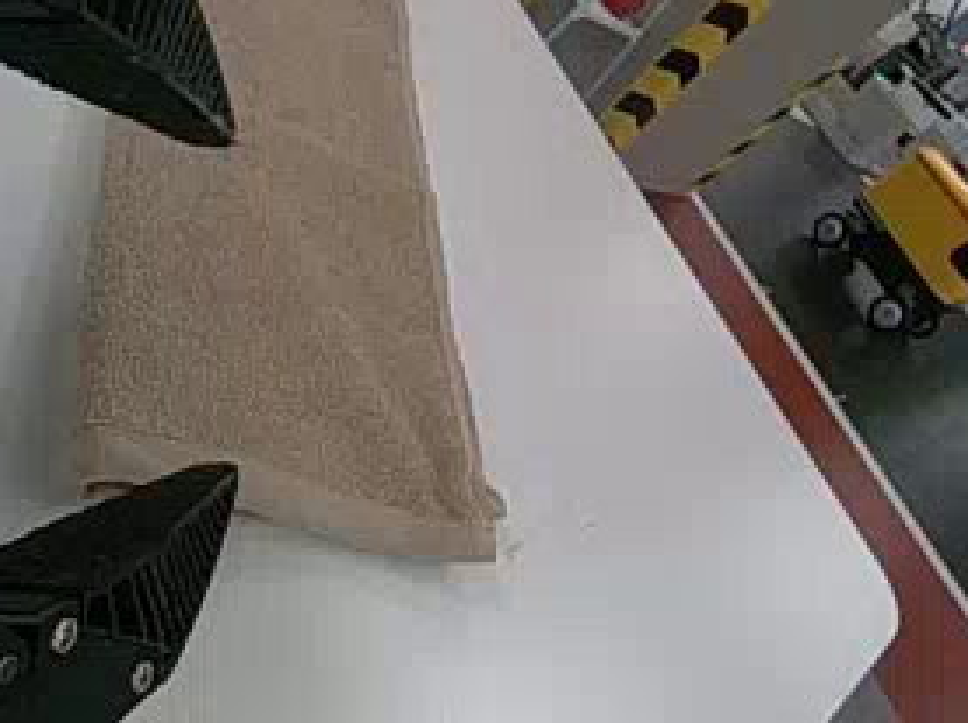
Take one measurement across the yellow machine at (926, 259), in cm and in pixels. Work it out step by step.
Physical span ≈ 72.4 cm
Endpoints: (875, 184), (958, 304)
Apparent span = √((958 - 875)² + (304 - 184)²) = 146 px
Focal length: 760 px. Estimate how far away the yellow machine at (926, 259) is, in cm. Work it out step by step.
Depth = focal length × physical span / apparent span = 760 × 72.4 / 146 = 376.9 cm
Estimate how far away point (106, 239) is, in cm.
27.4
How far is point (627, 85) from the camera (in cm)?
242.1
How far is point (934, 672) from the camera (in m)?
2.181
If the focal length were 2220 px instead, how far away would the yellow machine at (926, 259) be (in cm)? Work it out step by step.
Depth = focal length × physical span / apparent span = 2220 × 72.4 / 146 = 1100.9 cm
